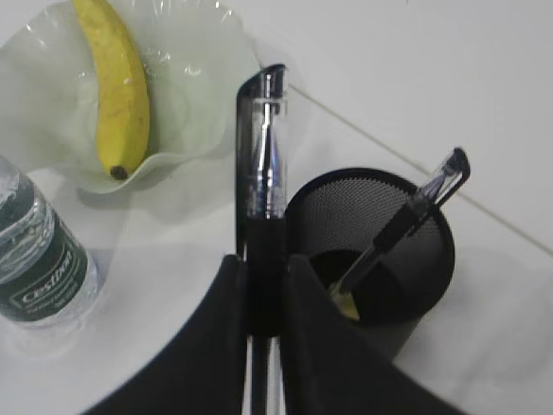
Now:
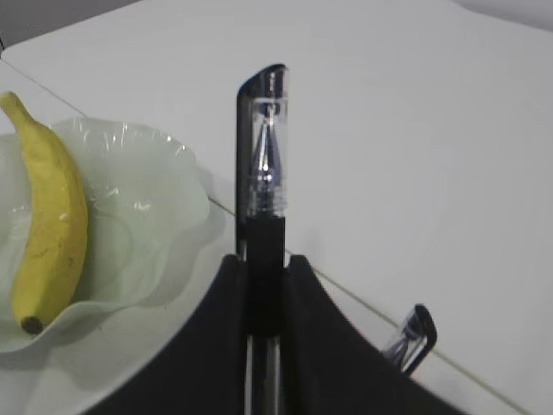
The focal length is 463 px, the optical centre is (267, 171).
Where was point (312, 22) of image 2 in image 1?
out of view
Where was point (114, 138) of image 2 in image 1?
[161, 4]
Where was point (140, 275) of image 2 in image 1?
[199, 133]
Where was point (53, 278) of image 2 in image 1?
[129, 134]
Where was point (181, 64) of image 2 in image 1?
out of view
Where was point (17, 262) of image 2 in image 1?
[90, 123]
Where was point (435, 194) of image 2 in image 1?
[476, 56]
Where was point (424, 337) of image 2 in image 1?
[459, 174]
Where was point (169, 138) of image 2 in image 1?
[216, 4]
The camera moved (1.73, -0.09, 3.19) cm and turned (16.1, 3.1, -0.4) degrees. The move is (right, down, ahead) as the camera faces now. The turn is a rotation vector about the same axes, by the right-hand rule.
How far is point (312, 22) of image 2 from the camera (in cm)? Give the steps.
Match in image 1: out of view, so can't triangulate
Depth ~ 73.8 cm
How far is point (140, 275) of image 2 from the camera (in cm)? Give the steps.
Match in image 1: (199, 133)
Lens distortion: small
With the camera's turn undone = (199, 133) rotated by (-16.1, -3.1, 0.4) degrees = (171, 264)
Shift in x = 171 - 140 = 31 px
Pixels from centre = 171 - 267 = -96 px
Depth = (focal length * move right - pixels from centre * move ahead) / shift = (463 * 1.73 - (-96) * 3.19) / 31 = (800.99 - (-306.24)) / 31 = 1107.23 / 31 = 35.7 cm
